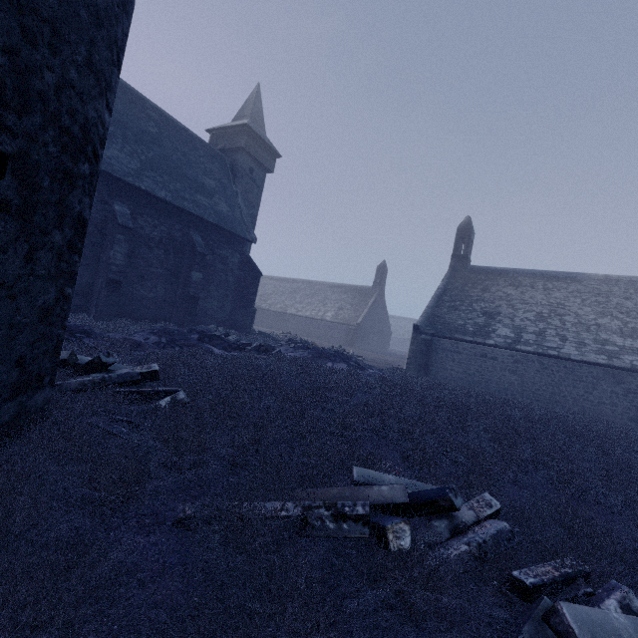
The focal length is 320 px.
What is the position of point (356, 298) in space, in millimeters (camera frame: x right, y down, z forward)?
(5343, -2921, 45594)

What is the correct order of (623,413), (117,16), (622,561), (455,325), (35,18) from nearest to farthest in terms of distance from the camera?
(35,18)
(622,561)
(117,16)
(623,413)
(455,325)

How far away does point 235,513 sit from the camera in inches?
101

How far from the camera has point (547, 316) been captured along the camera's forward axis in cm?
1956

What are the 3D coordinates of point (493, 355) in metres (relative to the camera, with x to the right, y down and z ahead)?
(10.28, 2.14, 18.75)

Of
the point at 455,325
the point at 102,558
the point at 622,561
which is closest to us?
the point at 102,558

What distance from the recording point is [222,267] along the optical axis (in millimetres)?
21281

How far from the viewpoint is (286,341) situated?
23.4m

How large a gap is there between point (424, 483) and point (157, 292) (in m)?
17.6

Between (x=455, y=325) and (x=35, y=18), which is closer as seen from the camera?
(x=35, y=18)

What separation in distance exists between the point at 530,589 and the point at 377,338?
150ft

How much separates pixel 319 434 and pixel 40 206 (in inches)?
182

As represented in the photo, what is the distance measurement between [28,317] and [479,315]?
22.3m

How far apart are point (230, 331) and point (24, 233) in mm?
19920

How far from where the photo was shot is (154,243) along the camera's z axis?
56.1 ft

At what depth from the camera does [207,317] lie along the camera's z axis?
822 inches

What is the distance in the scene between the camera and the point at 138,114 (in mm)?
17953

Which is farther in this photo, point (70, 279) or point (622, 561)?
point (70, 279)

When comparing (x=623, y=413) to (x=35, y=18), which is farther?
(x=623, y=413)

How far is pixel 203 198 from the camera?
20188 millimetres

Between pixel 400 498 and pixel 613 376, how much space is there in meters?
19.3

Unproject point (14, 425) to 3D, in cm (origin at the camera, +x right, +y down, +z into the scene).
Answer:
(-302, 105, 316)

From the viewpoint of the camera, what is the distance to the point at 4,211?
2424 mm
